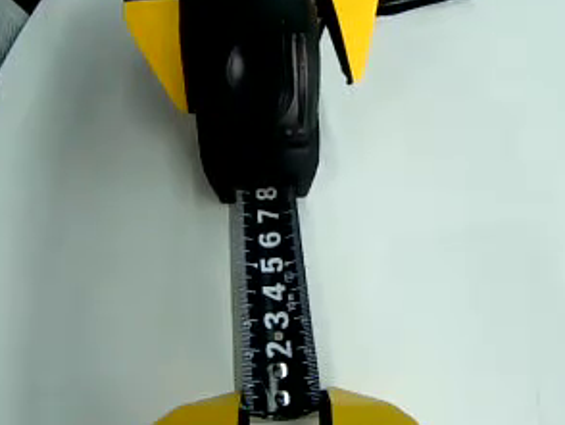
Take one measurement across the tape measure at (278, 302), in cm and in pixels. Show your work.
True span ≈ 2.3 cm
Opposite edges: (239, 308), (307, 298)
Span in pixels = sqrt((307 - 239)^2 + (308 - 298)^2) = 69 px
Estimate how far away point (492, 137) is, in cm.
17.7
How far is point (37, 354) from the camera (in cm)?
12.9
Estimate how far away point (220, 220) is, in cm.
15.9
